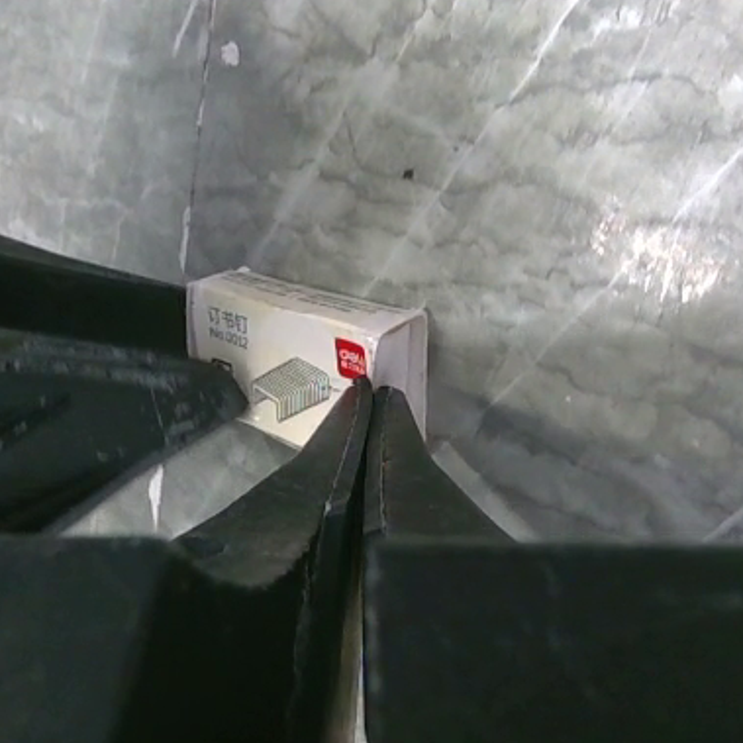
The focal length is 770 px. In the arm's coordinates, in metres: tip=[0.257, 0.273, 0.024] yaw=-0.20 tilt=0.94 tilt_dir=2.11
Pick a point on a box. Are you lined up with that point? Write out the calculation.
Box: pixel (295, 344)
Going straight down, the gripper lands at: (416, 392)
Error right in the image ≈ -0.017 m
Error up in the image ≈ 0.011 m
Image right, in the arm's axes = (cos(yaw), sin(yaw)) = (cos(-0.20), sin(-0.20)) = (0.980, -0.199)
Image up, in the arm's axes = (-sin(yaw), cos(yaw)) = (0.199, 0.980)
Move = error right * image right + error up * image up = -0.017 * (0.980, -0.199) + 0.011 * (0.199, 0.980) = (-0.014, 0.014) m
Target = tip + move = (0.257, 0.273) + (-0.014, 0.014) = (0.243, 0.287) m
Distance to move = sqrt((-0.014)^2 + 0.014^2) = 0.01980 m
Lined up (within 0.02 m)? 0.01980 < 0.02, so yes
